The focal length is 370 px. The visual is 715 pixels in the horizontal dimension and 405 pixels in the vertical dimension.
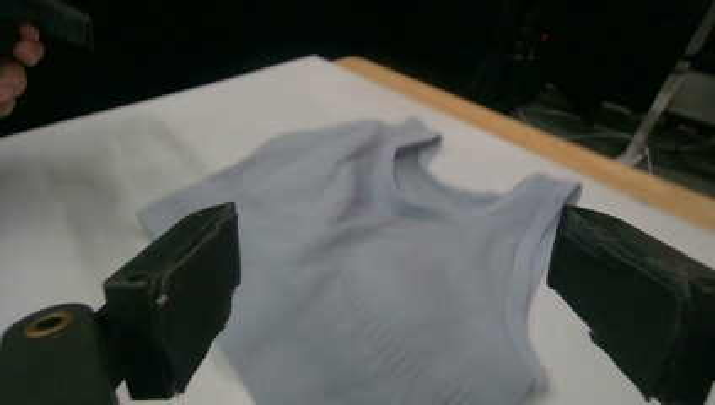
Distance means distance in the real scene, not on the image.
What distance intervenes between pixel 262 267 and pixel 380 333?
0.097m

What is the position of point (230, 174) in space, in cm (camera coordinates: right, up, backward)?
(-11.7, 2.5, -33.9)

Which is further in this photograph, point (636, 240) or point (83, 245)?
point (83, 245)

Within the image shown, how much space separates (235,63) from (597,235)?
1.028 metres

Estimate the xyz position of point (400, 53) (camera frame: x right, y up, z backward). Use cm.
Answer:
(19.4, 66.2, -162.7)

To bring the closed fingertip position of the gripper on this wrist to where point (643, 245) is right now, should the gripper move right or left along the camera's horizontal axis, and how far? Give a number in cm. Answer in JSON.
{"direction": "right", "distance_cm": 4.6}

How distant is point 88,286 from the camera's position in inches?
11.06

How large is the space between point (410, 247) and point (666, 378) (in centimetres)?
23.0

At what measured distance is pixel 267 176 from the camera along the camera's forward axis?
337 millimetres

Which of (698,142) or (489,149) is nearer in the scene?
(489,149)

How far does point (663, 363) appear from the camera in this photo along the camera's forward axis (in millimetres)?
63

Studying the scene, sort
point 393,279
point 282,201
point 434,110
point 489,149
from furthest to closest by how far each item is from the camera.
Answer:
point 434,110 → point 489,149 → point 282,201 → point 393,279

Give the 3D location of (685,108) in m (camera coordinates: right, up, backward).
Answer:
(1.239, 0.351, -1.373)

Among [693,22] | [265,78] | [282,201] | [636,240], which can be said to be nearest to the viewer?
[636,240]

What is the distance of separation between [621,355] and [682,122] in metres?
2.272

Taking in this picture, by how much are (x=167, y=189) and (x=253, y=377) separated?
232 millimetres

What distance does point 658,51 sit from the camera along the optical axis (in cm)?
143.3

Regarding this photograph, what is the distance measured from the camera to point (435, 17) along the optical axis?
1465mm

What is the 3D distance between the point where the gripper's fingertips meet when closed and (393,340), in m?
0.148

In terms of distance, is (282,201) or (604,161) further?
(604,161)

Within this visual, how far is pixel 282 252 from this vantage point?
0.885ft

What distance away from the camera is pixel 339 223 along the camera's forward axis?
286mm

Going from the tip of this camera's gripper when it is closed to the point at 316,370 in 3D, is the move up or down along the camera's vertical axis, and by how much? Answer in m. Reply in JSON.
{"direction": "down", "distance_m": 0.095}

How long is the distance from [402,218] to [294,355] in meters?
0.146

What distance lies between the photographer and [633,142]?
4.894ft

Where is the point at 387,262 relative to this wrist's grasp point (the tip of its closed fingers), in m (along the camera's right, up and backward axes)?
(0.014, -0.039, -0.165)

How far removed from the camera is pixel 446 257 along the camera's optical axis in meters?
0.289
